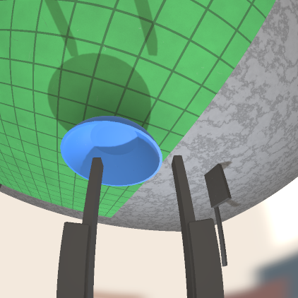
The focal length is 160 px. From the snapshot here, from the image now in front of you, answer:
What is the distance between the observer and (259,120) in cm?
132.1

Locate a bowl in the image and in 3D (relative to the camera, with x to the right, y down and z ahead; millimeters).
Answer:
[114, 150], at (-46, 2, 209)

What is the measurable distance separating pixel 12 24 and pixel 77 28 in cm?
7.6

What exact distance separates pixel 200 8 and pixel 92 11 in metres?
0.09

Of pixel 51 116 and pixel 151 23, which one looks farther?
pixel 51 116

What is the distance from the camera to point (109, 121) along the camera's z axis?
0.422 feet

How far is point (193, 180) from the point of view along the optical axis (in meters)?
2.11

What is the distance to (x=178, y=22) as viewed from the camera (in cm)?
9.9

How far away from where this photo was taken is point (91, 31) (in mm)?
100

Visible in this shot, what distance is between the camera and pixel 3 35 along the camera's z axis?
0.257ft

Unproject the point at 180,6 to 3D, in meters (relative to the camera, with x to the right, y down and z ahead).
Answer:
(0.029, -0.113, 0.088)

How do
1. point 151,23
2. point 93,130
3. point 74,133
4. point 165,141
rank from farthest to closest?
point 165,141 → point 93,130 → point 74,133 → point 151,23

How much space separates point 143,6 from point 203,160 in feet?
5.95

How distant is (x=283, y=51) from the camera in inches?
30.47

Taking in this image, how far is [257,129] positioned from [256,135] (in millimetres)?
91

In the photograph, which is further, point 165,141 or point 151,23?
point 165,141

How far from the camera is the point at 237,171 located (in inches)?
79.49

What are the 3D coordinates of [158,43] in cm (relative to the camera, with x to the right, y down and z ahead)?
(1.0, -9.0, 11.4)
